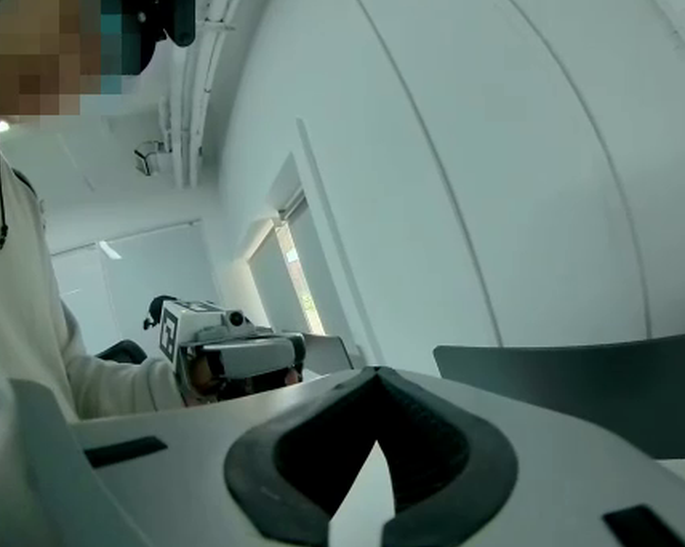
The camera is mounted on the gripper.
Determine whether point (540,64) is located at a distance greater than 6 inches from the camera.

yep

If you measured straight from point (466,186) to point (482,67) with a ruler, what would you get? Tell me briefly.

Straight line: 9.7 inches.

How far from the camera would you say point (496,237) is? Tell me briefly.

Approximately 16.5 inches.

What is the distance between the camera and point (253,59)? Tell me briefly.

Somewhere near 44.8 inches.

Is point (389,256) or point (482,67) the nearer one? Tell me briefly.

Point (482,67) is in front.

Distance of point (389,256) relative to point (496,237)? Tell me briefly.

Somewhere around 12.5 inches.

